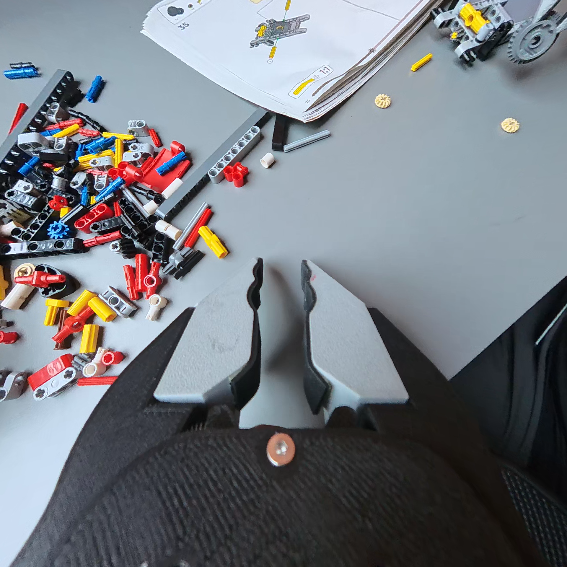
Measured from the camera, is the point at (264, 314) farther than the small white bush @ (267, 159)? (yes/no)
no
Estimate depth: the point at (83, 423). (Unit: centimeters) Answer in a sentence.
From the viewpoint of this photo, the point at (83, 423) is 13.3 cm away.
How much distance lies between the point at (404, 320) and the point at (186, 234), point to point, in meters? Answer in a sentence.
Going straight from the point at (404, 320) to the point at (186, 234) covers 0.155 m.
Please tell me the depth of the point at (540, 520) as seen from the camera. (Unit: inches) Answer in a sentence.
The distance between the lens and the point at (540, 520) is 5.4 in.
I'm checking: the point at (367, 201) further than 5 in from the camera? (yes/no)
yes
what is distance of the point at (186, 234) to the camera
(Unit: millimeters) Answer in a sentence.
The point at (186, 234) has a depth from the camera of 162 mm.
